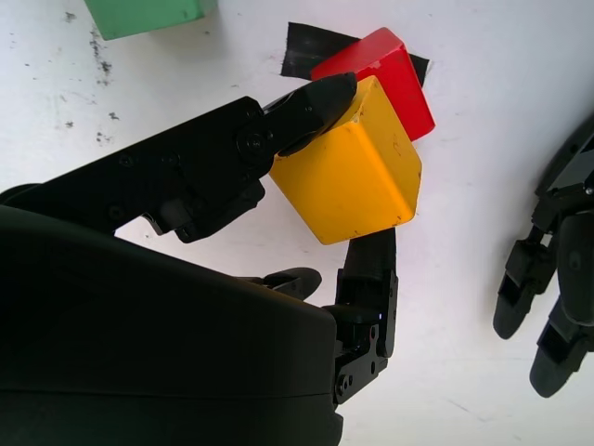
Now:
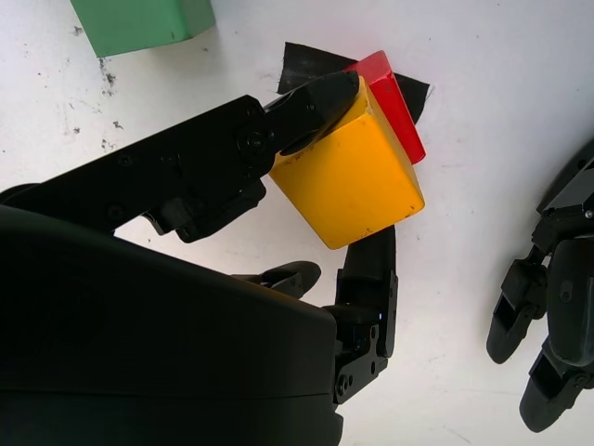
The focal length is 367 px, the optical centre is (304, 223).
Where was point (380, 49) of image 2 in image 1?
[382, 26]
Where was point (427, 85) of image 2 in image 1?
[426, 61]
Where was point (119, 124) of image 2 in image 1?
[115, 116]
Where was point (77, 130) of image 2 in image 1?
[70, 124]
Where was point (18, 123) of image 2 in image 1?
[3, 119]
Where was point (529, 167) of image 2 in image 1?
[522, 137]
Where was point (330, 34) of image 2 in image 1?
[333, 13]
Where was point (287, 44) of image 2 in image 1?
[290, 24]
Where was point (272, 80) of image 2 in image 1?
[275, 62]
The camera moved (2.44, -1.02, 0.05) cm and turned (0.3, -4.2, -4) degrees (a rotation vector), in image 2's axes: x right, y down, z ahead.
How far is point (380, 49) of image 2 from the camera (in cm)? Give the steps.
Same point in image 1: (382, 26)
Lens distortion: small
Without the rotation = (382, 26) rotated by (-0.3, 4.2, 4) degrees = (424, 32)
Shift in x = 424 - 380 = 44 px
Pixels from centre = 424 - 304 = 120 px
Depth = (focal length × move right - pixels from centre × move ahead) / shift = (367 × 2.44 - 120 × 0.05) / 44 = (895.48 - 6) / 44 = 889.48 / 44 = 20.2 cm
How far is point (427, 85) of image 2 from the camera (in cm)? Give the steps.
Same point in image 1: (426, 61)
Lens distortion: small
Without the rotation = (426, 61) rotated by (-0.3, 4.2, 4) degrees = (468, 69)
Shift in x = 468 - 427 = 41 px
Pixels from centre = 468 - 304 = 164 px
Depth = (focal length × move right - pixels from centre × move ahead) / shift = (367 × 2.44 - 164 × 0.05) / 41 = (895.48 - 8.2) / 41 = 887.28 / 41 = 21.6 cm
